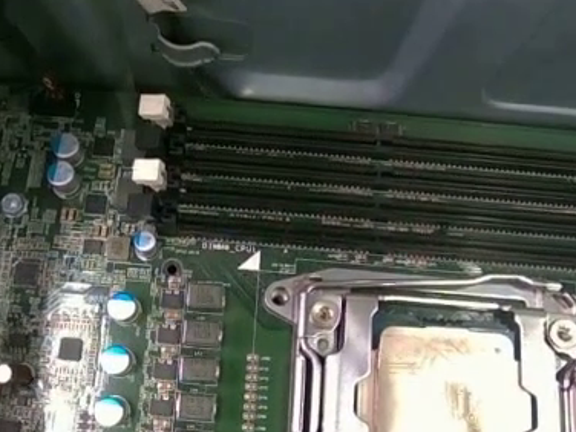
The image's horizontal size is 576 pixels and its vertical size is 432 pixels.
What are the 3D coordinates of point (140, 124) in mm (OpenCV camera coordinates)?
(-46, -28, 189)

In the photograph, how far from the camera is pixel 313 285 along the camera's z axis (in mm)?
177

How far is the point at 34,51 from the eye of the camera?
167mm

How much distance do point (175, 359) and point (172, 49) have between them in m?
0.088

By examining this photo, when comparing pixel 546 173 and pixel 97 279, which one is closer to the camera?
pixel 97 279

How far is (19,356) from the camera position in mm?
165

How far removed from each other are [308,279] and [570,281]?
8.0cm

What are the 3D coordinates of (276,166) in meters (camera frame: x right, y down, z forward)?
(-0.004, -0.015, 0.188)

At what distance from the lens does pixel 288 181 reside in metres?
0.188

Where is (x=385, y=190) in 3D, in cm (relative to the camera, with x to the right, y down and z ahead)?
(2.9, -0.7, 19.1)

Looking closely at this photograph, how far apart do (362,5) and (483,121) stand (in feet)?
0.214

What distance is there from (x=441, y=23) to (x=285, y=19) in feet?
0.131

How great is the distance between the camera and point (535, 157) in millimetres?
199

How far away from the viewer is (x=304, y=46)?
0.177 m

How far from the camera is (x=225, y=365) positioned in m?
0.171

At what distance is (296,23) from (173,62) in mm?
38

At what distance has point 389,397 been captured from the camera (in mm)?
166

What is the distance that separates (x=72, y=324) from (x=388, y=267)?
94mm

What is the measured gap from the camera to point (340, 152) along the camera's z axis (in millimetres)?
192

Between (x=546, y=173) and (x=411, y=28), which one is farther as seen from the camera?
(x=546, y=173)

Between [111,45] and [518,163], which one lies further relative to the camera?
[518,163]
